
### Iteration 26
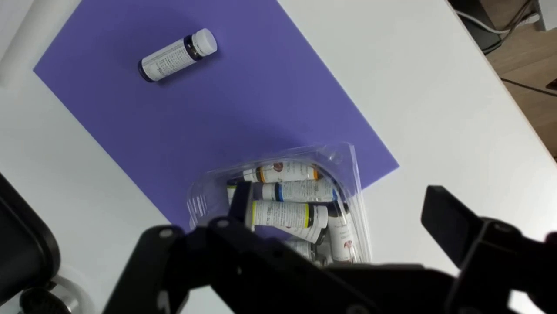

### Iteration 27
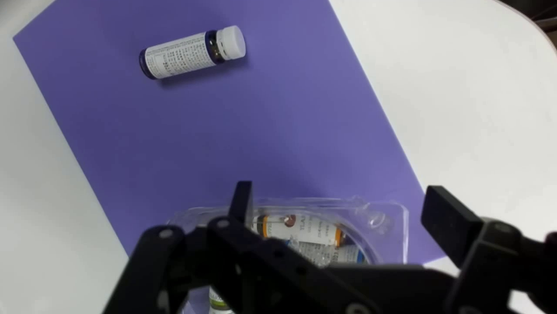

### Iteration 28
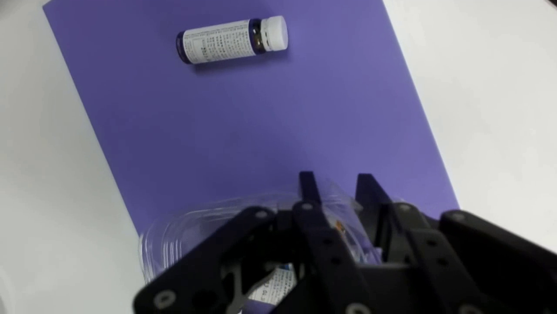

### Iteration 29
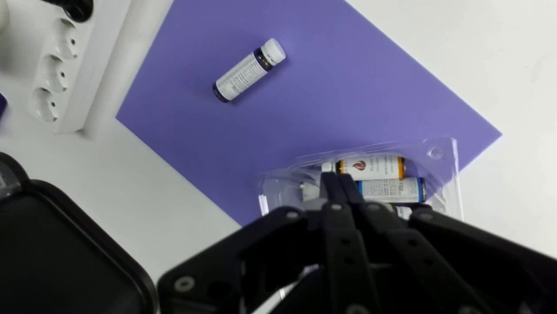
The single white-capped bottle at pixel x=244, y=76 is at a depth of 31.0 centimetres.
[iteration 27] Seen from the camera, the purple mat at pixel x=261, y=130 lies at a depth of 25.3 centimetres.
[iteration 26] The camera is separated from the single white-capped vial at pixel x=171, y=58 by 30.0 centimetres.
